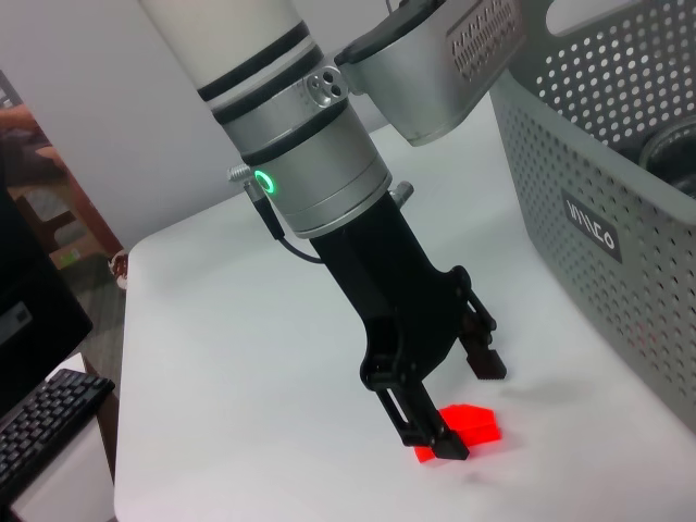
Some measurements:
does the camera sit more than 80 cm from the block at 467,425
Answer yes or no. no
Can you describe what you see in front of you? A black two-finger gripper on a silver and white robot arm is reaching down to a bright red object on a white table. A grey perforated basket stands on the right side of the table. On the left, a black keyboard sits beside the table, and part of a person is visible in the background.
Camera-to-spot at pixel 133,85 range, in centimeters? 69.9 cm
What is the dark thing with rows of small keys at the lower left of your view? It is a black computer keyboard.
